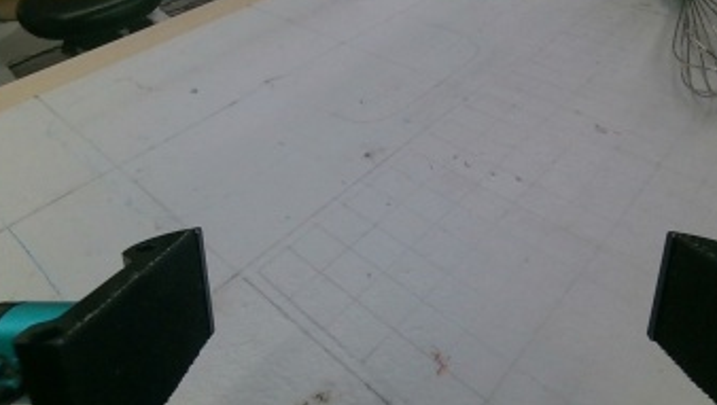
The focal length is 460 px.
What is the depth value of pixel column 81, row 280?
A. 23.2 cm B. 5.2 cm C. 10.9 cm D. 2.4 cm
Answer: A.
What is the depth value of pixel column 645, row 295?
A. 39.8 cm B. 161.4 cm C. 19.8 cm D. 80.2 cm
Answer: C.
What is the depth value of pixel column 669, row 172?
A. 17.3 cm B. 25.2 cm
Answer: B.
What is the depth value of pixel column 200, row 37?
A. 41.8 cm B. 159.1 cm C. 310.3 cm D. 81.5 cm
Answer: A.
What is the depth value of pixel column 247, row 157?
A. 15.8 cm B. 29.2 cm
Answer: B.
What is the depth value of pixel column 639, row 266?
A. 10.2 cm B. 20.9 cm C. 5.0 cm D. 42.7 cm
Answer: B.
